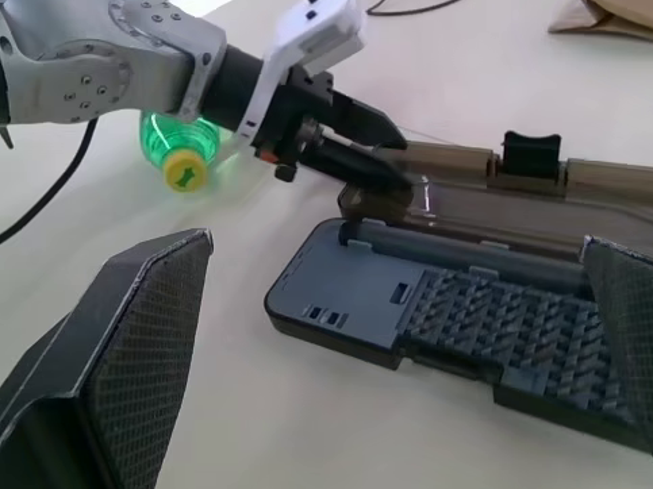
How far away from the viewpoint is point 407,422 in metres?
0.24

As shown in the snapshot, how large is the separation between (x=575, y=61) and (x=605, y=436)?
0.34m

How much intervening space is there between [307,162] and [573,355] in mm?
185

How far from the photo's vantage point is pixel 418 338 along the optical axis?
0.26 metres

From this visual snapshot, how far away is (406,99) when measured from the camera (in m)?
0.45

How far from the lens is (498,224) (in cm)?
31.6

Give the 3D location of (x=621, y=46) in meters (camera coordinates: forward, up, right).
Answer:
(0.446, 0.168, 0.250)

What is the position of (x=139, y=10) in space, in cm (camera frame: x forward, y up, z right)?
(28.6, 12.9, -10.3)

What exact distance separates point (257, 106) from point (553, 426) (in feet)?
0.73

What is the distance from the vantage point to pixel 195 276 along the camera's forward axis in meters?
0.09

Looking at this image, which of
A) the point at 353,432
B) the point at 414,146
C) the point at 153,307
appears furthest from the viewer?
the point at 414,146

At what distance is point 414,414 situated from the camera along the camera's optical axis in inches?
9.67

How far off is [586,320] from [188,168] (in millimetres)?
282

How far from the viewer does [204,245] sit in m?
0.10

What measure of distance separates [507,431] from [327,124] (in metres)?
0.20

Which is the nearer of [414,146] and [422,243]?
[422,243]

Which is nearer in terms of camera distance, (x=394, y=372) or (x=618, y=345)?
(x=618, y=345)

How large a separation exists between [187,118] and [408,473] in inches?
9.01

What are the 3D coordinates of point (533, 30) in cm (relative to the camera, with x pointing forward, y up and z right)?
(50.1, 20.4, 19.7)

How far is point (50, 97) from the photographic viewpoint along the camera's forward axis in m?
0.26

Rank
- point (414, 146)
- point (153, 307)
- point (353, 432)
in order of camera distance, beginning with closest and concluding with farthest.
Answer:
1. point (153, 307)
2. point (353, 432)
3. point (414, 146)

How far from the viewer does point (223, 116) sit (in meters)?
0.32
